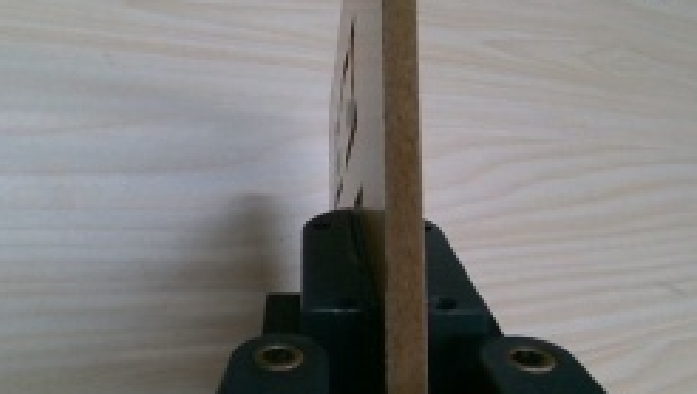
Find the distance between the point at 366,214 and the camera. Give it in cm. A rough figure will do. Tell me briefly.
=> 9 centimetres or so.
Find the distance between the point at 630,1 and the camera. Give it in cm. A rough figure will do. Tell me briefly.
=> 41 centimetres or so.
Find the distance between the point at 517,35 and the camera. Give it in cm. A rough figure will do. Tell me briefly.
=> 34 centimetres or so.
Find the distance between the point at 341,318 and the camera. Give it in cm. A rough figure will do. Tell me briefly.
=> 8 centimetres or so.
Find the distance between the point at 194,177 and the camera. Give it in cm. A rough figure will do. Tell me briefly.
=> 21 centimetres or so.
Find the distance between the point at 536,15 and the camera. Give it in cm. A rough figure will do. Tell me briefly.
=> 36 centimetres or so.
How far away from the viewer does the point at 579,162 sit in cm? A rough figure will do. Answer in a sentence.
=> It's roughly 32 centimetres from the lens.
